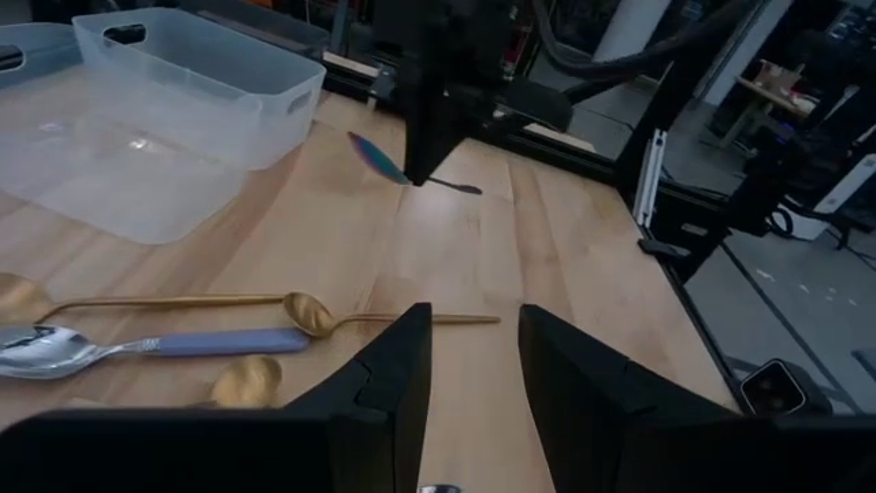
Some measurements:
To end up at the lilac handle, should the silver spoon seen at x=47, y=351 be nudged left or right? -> Right.
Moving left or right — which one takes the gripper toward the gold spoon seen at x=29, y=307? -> Left.
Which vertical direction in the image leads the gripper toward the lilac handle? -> Down.
